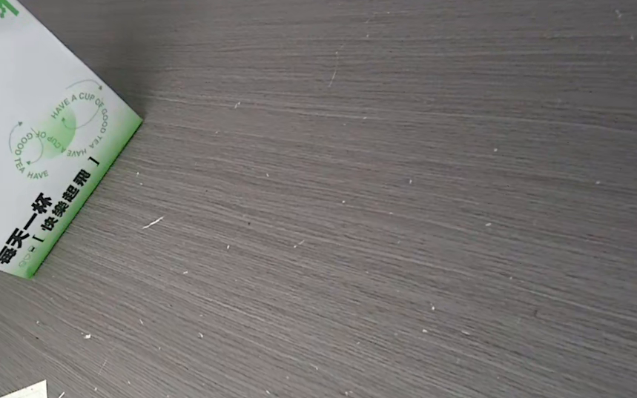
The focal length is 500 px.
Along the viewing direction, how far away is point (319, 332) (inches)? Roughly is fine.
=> 14
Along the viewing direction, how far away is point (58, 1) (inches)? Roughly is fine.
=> 25
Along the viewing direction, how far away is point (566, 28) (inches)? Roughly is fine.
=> 15
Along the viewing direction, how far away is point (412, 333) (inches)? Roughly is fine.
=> 13
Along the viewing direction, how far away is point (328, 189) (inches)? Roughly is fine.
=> 16
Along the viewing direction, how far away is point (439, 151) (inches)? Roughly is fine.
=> 15
